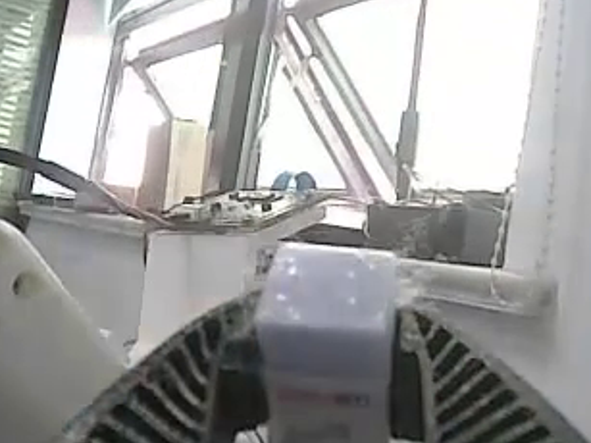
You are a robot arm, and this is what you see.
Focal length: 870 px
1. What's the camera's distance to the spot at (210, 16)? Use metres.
Approx. 1.989 m
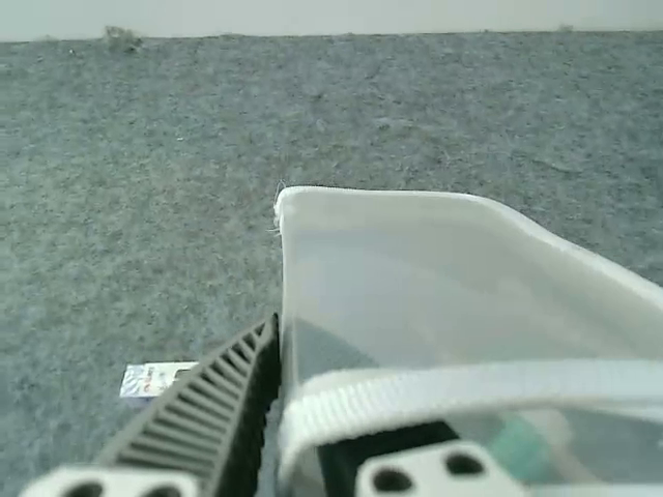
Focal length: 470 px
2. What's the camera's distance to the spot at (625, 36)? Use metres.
Approx. 0.424 m
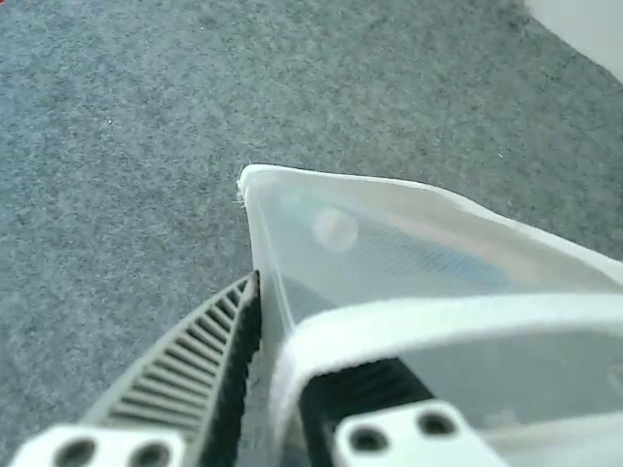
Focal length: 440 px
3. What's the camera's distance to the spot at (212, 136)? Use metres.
Approx. 0.304 m
